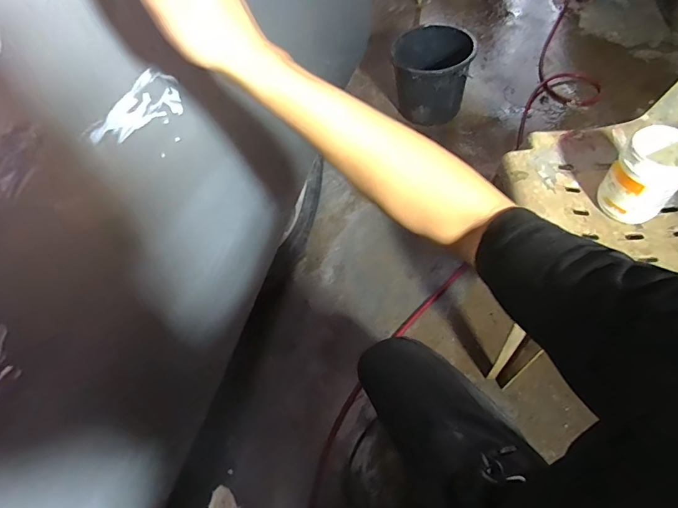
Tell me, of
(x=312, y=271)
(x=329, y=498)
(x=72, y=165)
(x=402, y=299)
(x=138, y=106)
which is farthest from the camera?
(x=312, y=271)

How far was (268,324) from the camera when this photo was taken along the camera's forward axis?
3.398 feet

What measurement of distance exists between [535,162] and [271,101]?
1.974ft

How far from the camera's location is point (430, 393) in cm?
63.8

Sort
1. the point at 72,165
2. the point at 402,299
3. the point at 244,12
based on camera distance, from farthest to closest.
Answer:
1. the point at 402,299
2. the point at 72,165
3. the point at 244,12

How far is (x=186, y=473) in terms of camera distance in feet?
2.983

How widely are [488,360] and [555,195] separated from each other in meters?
0.417

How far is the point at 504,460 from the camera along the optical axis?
568 millimetres

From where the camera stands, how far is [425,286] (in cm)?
104.9

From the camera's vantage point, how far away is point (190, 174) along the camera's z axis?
48.4 cm

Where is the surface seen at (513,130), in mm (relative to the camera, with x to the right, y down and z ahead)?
(611, -430, 1430)

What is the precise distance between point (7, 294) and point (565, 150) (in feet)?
2.762

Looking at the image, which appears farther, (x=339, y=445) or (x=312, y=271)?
(x=312, y=271)

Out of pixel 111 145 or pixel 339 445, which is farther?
pixel 339 445

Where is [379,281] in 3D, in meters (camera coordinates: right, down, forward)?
(0.106, 0.069, 1.060)

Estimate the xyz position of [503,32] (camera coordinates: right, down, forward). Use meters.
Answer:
(0.671, -0.901, 1.673)

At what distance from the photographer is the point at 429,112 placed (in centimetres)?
138.7

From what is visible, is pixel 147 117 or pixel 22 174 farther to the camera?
pixel 147 117

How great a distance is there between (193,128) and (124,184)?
108 mm

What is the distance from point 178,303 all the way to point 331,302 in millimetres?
647

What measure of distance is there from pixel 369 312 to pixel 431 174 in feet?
2.509

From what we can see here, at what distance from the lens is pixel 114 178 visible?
39.6cm

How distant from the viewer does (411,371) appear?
2.212 ft
